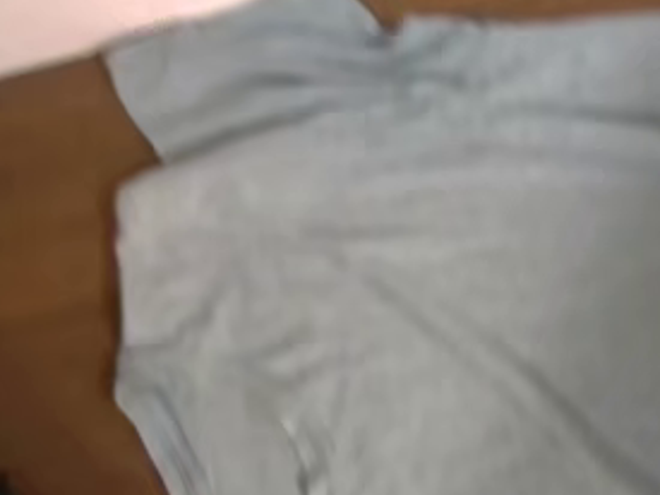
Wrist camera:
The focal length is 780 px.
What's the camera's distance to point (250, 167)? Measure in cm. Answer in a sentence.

Point (250, 167) sits about 45.6 centimeters away.

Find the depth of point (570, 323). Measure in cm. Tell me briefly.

42.8 centimeters.

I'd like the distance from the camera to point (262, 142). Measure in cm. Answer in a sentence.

It's 46.0 centimeters away.

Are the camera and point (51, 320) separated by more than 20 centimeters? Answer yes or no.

Yes.

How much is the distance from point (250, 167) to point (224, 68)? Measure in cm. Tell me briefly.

Best guess: 6.5 centimeters.

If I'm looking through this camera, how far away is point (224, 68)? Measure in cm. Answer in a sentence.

Its depth is about 47.4 centimeters.

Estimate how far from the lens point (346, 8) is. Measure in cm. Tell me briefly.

About 48.2 centimeters from the camera.

